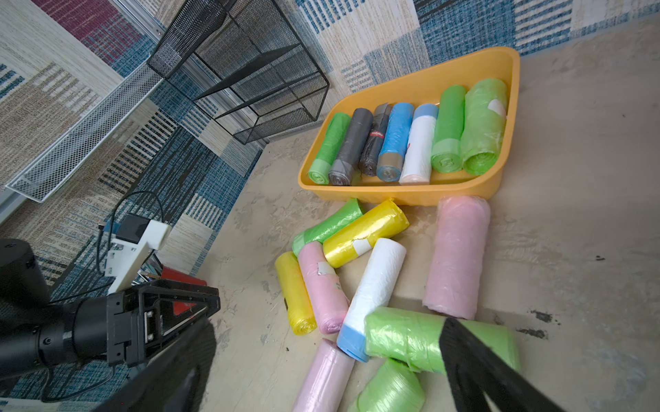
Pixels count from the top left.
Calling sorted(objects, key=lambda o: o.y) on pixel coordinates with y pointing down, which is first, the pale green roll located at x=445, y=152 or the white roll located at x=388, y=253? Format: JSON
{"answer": "the pale green roll"}
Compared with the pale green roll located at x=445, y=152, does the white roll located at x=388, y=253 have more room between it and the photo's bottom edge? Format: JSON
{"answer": "no"}
